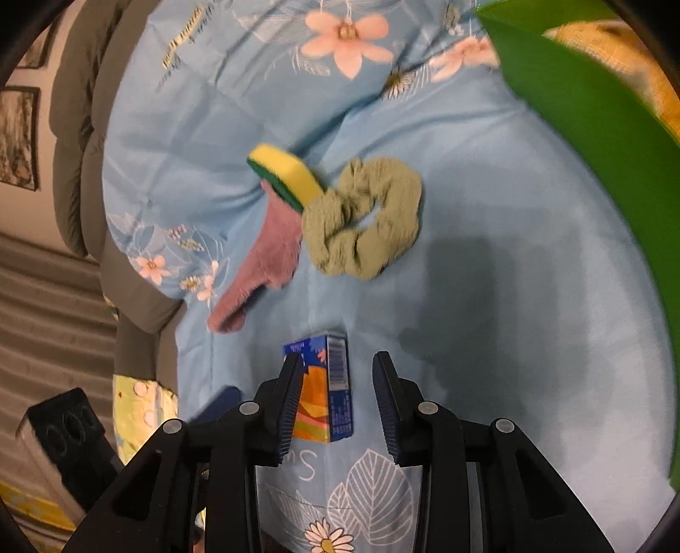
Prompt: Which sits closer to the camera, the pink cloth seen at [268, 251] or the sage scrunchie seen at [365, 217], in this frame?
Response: the sage scrunchie

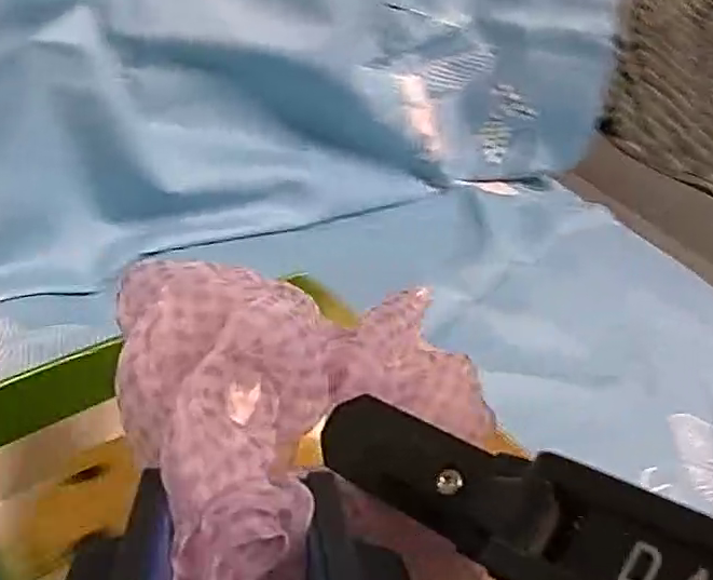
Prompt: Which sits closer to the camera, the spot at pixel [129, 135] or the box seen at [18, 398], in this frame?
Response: the box seen at [18, 398]

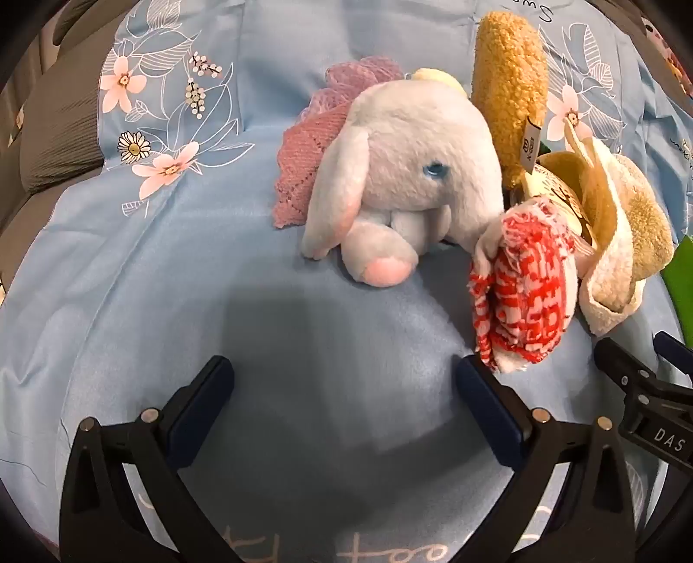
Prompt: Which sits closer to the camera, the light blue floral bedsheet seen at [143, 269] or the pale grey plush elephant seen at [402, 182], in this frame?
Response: the pale grey plush elephant

